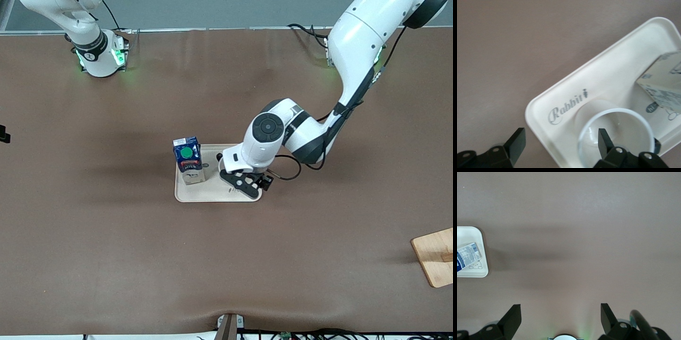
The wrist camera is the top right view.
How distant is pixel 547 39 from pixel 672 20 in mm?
230

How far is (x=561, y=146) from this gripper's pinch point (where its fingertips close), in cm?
9.6

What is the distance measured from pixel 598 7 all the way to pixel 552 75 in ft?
0.471

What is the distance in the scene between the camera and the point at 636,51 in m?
0.244

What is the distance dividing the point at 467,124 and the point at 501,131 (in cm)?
6.0

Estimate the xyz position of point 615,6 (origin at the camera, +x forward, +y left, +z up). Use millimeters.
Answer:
(238, -81, 140)

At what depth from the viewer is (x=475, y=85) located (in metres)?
0.233

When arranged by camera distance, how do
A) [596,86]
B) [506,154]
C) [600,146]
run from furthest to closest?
[596,86] > [600,146] > [506,154]

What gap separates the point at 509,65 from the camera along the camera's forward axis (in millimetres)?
234

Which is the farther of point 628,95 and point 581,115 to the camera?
point 628,95

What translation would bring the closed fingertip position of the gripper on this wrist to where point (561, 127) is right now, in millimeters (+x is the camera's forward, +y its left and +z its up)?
(81, 5, -14)

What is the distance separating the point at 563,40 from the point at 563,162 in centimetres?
22.1

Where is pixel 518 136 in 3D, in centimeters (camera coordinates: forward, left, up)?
(13.3, 5.1, -5.1)

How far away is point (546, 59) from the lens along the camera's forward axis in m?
0.237

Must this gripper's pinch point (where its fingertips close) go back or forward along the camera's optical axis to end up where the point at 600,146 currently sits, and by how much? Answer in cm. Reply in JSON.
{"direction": "back", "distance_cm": 2.1}

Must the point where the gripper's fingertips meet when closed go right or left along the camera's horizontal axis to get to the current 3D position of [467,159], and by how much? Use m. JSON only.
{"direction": "left", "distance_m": 0.062}

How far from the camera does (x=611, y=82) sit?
24.5 centimetres

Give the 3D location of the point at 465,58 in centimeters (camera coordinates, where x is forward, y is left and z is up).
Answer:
(22.9, 17.9, 4.6)

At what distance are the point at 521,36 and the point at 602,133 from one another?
200 millimetres

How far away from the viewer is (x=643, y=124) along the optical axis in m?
0.172

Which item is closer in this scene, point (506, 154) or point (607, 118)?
point (506, 154)

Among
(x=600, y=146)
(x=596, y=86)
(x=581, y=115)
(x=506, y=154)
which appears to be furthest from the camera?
(x=596, y=86)

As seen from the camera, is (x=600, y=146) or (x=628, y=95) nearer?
(x=600, y=146)

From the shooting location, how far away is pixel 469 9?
22.5 centimetres

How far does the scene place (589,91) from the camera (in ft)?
0.799

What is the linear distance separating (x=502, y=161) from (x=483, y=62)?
20.0cm

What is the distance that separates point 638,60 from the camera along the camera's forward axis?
24.5cm
